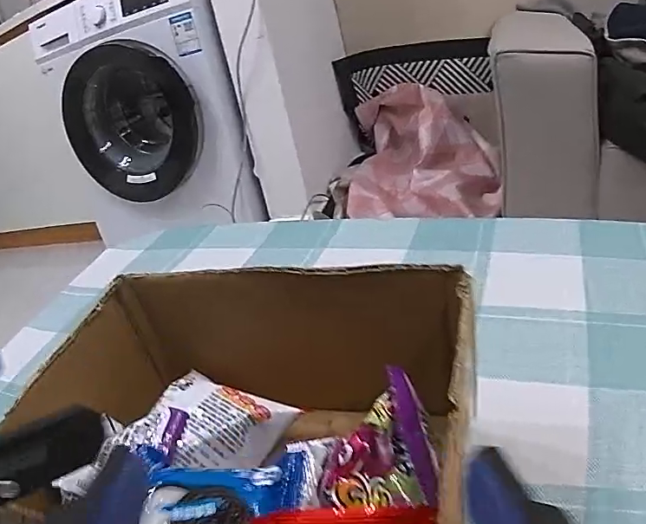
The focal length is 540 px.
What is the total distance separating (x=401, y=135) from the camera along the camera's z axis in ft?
6.079

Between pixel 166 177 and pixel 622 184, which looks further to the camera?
pixel 166 177

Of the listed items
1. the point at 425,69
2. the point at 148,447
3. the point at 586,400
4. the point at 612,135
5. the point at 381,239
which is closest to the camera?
the point at 148,447

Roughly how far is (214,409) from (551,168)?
1.122 meters

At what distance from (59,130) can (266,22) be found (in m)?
1.022

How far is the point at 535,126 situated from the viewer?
1.149 m

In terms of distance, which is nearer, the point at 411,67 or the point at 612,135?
the point at 612,135

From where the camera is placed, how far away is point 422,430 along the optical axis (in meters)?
0.245

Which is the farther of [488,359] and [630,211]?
[630,211]

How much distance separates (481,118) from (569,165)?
2.657 ft

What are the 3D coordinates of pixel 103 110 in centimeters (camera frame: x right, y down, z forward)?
(-78.5, -56.8, 176.2)

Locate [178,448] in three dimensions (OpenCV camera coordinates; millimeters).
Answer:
(-79, 101, 270)

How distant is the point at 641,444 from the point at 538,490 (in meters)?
0.081

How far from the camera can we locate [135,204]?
190.8 cm

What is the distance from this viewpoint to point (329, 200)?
1776mm

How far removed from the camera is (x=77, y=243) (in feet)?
7.683

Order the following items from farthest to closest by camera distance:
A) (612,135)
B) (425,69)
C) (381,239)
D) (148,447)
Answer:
(425,69)
(612,135)
(381,239)
(148,447)

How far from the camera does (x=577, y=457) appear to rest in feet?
0.969

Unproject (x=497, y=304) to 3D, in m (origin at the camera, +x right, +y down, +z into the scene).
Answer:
(0.153, 0.035, 0.447)

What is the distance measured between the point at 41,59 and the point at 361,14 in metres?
1.237

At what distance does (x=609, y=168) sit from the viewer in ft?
3.628

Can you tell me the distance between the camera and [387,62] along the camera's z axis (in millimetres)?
1928

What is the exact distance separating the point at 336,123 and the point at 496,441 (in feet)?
5.734
